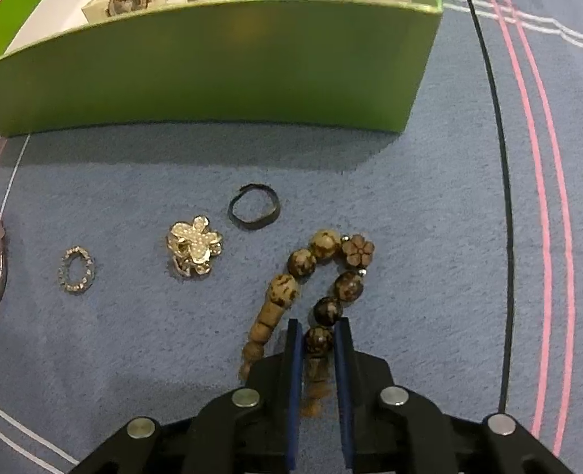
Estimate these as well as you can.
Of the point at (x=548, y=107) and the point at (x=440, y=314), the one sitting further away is the point at (x=548, y=107).
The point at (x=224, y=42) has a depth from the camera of 11 centimeters.
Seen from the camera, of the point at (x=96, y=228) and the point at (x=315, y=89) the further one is the point at (x=96, y=228).
